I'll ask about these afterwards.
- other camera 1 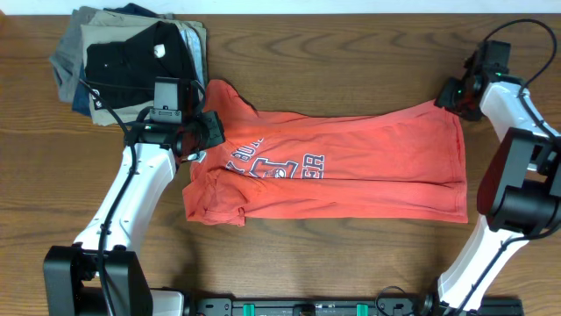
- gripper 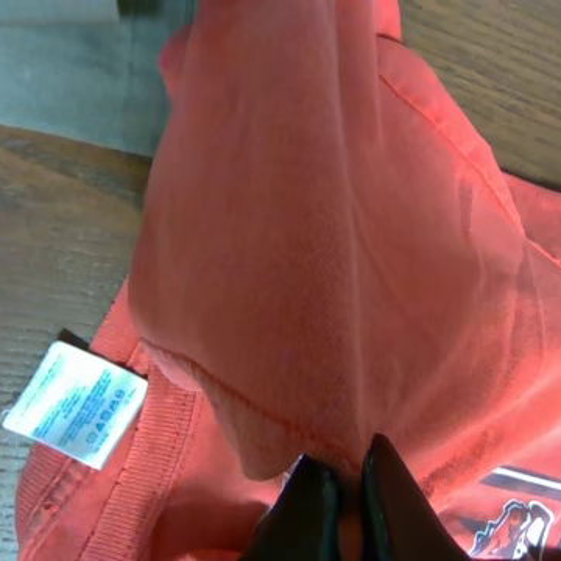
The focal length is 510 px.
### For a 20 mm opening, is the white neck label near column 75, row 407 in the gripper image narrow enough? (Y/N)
N

